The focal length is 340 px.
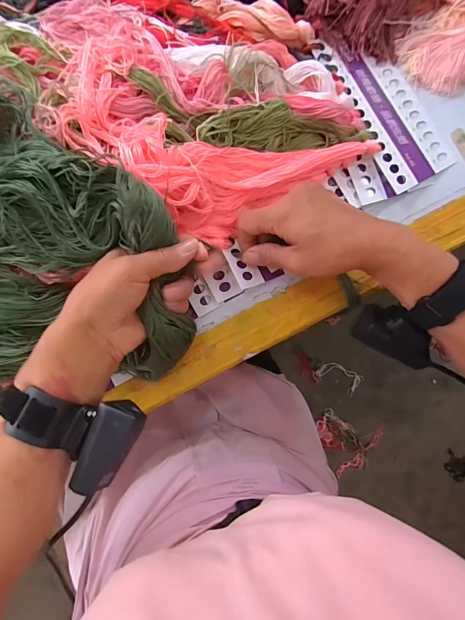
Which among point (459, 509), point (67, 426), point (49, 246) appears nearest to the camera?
point (67, 426)

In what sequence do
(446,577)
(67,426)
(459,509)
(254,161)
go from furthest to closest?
1. (459,509)
2. (254,161)
3. (67,426)
4. (446,577)

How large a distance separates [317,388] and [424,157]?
76.3 centimetres

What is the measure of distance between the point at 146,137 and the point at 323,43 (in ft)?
0.746

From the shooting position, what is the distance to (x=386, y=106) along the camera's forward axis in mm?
373

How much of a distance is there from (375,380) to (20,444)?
3.255ft

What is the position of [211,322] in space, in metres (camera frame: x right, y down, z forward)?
(-0.022, 0.014, 0.350)

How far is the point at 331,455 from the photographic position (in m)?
0.980

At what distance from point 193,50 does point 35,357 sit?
31.9 cm

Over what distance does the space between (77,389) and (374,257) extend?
0.247 meters

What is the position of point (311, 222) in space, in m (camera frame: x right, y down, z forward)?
(0.064, -0.071, 0.280)

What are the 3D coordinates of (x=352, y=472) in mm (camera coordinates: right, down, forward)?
(350, 475, 963)

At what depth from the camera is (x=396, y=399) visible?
1028mm

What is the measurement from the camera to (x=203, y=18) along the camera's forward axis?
1.159 ft

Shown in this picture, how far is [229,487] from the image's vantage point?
329 millimetres

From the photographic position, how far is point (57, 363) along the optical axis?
24.5cm

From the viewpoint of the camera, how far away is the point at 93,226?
0.274 m

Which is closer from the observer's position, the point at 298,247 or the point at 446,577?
the point at 446,577

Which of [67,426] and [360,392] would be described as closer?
[67,426]

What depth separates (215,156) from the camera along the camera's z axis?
31.7 centimetres

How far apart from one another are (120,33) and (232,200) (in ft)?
0.556

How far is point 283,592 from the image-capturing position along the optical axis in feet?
0.572
